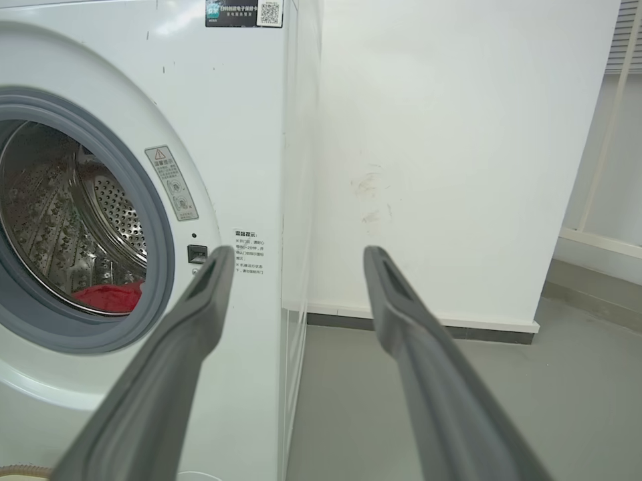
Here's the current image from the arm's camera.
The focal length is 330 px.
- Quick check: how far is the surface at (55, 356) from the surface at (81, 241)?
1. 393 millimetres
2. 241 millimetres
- 1. 393 millimetres
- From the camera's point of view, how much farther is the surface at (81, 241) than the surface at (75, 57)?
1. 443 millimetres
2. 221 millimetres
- 1. 443 millimetres
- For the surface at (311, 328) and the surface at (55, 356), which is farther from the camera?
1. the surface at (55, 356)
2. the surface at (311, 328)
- 2. the surface at (311, 328)
